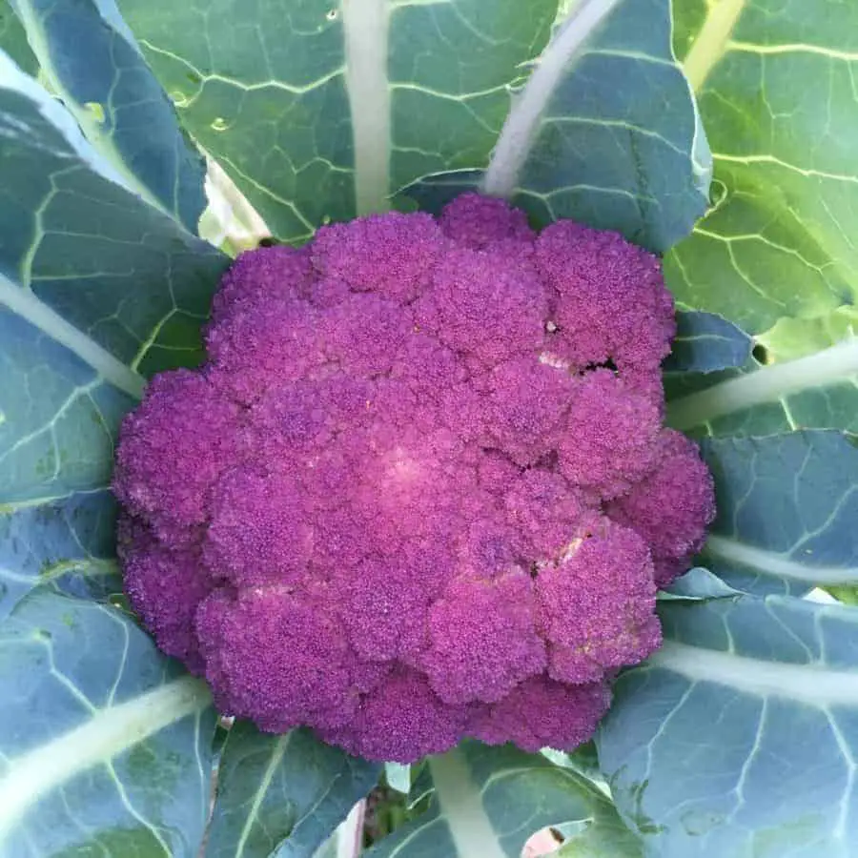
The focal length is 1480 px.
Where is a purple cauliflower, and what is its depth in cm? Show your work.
Location: (418, 484)
Edges: (156, 637), (671, 332)
Apparent size = √((671 - 156)² + (637 - 332)²) = 599 px
Real size ≈ 17.0 cm
Depth = focal length × real size / apparent size = 1480 × 17.0 / 599 = 42.0 cm
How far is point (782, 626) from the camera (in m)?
0.406
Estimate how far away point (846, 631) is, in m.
0.398
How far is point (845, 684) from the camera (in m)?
0.397
